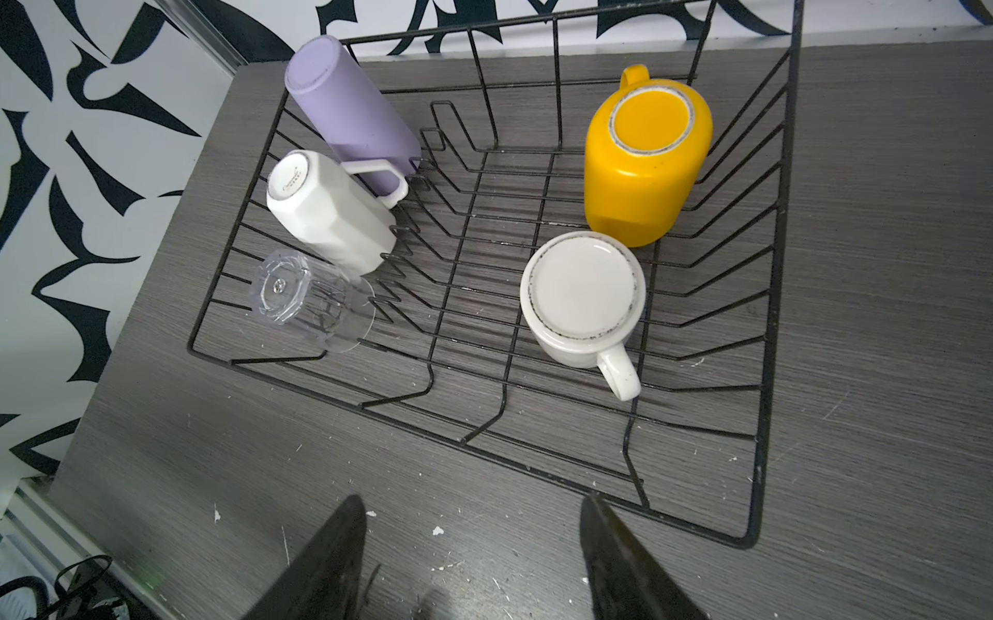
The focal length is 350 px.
what correction lines the end effector up with the yellow mug at <649, 134>? horizontal and vertical
Answer in a sentence.
Answer: Pointing the fingers straight at the yellow mug at <649, 134> calls for a shift of 111 millimetres to the right and 84 millimetres up.
Looking at the gripper, is the plain white mug at <584, 276> off to its left or its right? Answer in a sentence.
Answer: With respect to the fingers, the plain white mug at <584, 276> is located on the right.
At what distance from the camera does the yellow mug at <649, 134> appear? Answer in a sentence.
Answer: The depth of the yellow mug at <649, 134> is 228 millimetres.
What is the vertical displacement of the plain white mug at <584, 276> from the gripper axis in the gripper frame? Answer in a sentence.
Answer: From the hand camera's perspective, the plain white mug at <584, 276> is offset from the gripper centerline by 4 millimetres up.
How far ahead, along the approach direction, is the plain white mug at <584, 276> from the gripper fingers? Answer in a sentence.
Answer: The approach-axis offset between the TCP and the plain white mug at <584, 276> is 157 millimetres.
